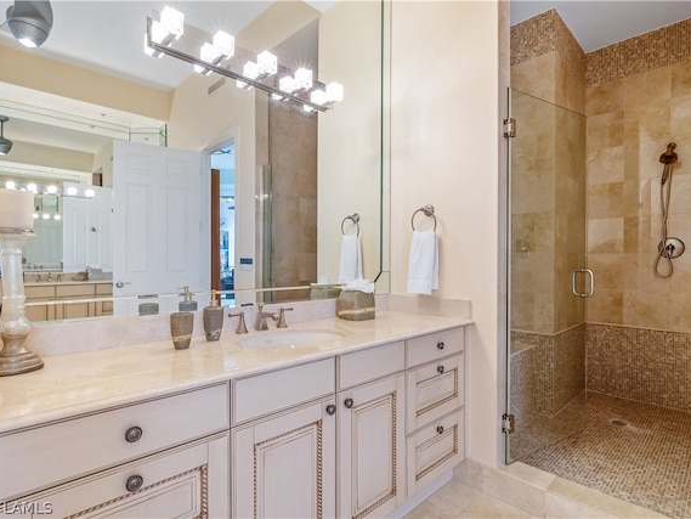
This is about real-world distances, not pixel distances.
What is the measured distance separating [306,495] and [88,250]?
3.65ft

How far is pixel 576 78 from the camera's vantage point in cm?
297

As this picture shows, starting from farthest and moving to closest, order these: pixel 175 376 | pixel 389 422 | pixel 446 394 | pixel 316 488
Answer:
1. pixel 446 394
2. pixel 389 422
3. pixel 316 488
4. pixel 175 376

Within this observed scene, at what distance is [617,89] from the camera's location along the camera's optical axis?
9.85 feet

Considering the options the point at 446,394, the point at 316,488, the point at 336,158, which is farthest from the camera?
the point at 336,158

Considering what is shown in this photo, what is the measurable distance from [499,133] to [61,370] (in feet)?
6.45

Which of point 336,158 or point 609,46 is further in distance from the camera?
point 609,46

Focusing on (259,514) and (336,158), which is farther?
(336,158)

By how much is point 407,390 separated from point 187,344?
89cm

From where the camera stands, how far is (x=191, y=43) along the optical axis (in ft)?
5.33

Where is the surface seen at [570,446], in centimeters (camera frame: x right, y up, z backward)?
(128, -106, -217)

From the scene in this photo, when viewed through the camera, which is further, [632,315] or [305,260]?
[632,315]

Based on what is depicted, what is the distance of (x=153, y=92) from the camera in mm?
1507

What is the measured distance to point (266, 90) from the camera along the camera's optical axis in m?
1.92

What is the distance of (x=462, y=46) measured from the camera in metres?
1.99

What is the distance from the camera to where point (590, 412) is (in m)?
2.69

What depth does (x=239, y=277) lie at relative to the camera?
5.87 feet

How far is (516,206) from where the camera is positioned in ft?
6.58

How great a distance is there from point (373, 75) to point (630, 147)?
2122mm

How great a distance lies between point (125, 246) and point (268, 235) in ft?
2.13

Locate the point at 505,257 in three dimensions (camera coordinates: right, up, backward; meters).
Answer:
(0.80, 0.01, -1.92)

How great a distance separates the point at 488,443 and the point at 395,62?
218cm

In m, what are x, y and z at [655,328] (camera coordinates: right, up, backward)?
(2.32, -0.52, -2.84)
